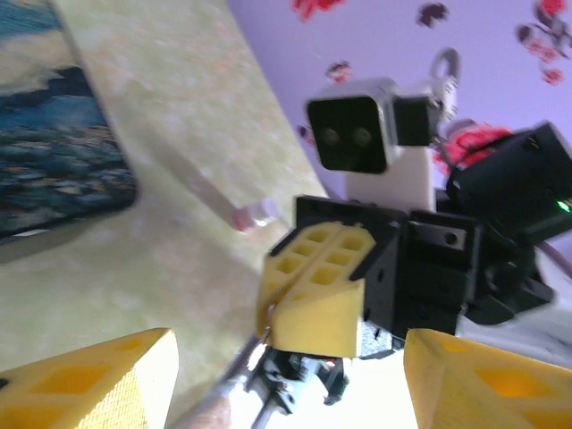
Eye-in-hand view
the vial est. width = 3 cm
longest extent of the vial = 5 cm
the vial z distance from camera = 40 cm
